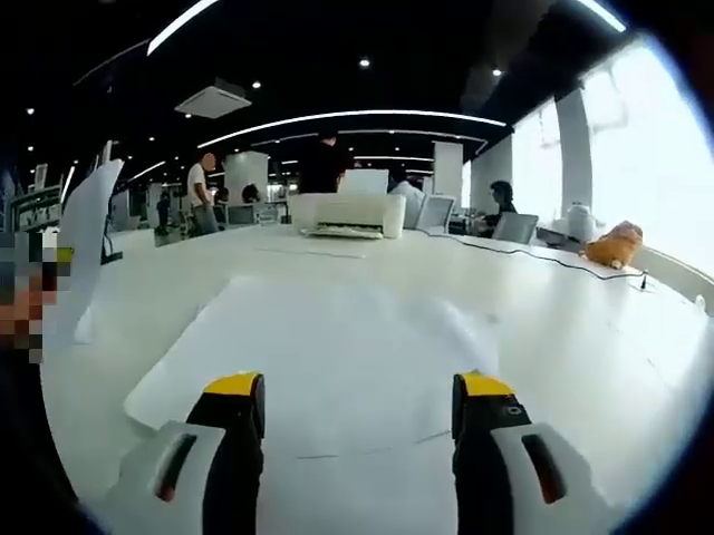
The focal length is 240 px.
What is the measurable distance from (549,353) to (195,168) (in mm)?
3533

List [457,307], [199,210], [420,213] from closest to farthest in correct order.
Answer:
[457,307] → [420,213] → [199,210]

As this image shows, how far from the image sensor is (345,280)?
1.199ft

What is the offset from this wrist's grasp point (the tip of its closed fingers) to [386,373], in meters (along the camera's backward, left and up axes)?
(-0.034, -0.010, -0.021)

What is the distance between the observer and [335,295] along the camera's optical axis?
303 mm

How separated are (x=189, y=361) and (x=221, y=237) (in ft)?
2.52

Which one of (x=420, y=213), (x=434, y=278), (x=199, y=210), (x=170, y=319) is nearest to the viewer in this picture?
(x=170, y=319)

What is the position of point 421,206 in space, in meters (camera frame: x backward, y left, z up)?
(-1.684, -0.478, 0.486)

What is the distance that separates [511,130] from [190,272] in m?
5.18

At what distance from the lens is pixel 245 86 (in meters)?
2.34

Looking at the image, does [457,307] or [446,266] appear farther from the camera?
[446,266]

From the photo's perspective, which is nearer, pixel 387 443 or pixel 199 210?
pixel 387 443

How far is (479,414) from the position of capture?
68 millimetres

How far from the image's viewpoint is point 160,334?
0.17 meters

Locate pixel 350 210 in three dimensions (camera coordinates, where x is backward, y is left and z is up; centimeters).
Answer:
(-80.7, 2.4, 21.4)

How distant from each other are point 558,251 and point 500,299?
94.0cm

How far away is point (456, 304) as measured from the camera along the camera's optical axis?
281 mm

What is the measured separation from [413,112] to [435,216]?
277.0 centimetres

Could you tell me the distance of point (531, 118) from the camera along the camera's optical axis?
7.864 ft

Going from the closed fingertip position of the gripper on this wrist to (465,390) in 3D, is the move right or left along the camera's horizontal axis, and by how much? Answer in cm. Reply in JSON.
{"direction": "right", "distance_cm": 3.5}

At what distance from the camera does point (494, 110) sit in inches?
115.02

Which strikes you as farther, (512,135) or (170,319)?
(512,135)

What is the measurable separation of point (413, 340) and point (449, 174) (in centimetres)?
581.1

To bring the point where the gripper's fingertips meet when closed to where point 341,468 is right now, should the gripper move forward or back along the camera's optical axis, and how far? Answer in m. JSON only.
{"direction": "back", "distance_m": 0.043}

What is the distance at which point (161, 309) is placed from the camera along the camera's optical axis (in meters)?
0.22

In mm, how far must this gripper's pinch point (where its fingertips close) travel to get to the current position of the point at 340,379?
41

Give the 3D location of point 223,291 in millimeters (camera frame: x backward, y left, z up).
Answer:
(-298, 192, -29)
